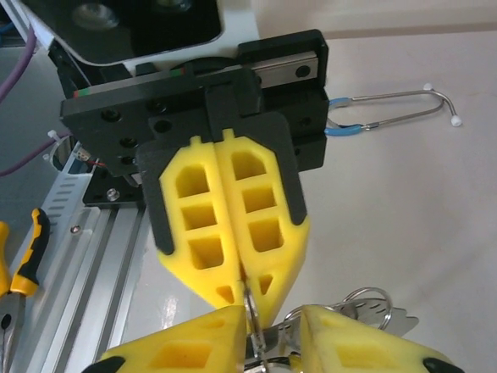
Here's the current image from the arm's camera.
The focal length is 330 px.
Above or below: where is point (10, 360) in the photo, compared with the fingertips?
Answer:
below
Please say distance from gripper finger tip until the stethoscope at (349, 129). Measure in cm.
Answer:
approximately 35.2 centimetres
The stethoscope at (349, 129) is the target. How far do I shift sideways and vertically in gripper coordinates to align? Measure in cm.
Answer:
right by 9.3 centimetres, down by 3.0 centimetres
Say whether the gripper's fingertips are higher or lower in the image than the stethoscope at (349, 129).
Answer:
lower
